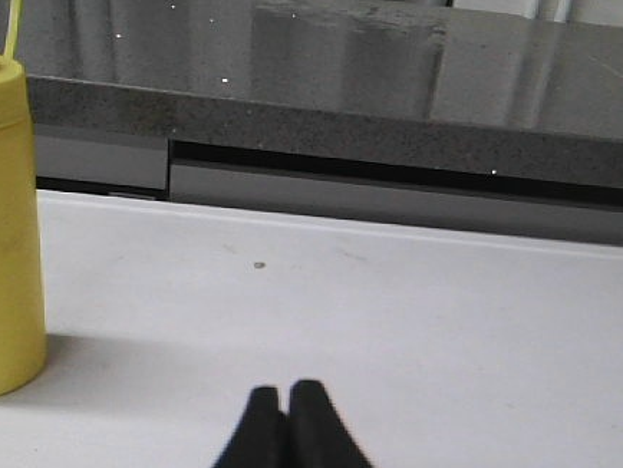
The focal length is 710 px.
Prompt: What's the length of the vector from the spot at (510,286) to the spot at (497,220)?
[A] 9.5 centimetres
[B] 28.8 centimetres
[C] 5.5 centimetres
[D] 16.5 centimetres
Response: A

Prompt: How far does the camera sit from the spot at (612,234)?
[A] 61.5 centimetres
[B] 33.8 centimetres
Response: A

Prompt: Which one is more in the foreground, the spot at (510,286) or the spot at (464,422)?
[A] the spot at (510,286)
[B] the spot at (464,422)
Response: B

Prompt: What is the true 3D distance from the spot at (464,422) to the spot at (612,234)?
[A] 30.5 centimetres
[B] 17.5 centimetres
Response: A

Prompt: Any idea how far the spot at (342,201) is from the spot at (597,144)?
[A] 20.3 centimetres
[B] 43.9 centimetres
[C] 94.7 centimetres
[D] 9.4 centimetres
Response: A

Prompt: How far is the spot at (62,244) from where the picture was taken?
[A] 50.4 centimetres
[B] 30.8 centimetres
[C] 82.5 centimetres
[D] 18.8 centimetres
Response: A

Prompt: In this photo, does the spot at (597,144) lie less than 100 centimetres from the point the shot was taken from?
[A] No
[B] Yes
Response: B

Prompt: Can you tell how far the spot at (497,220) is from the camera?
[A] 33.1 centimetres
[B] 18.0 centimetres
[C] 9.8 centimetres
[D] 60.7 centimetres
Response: D

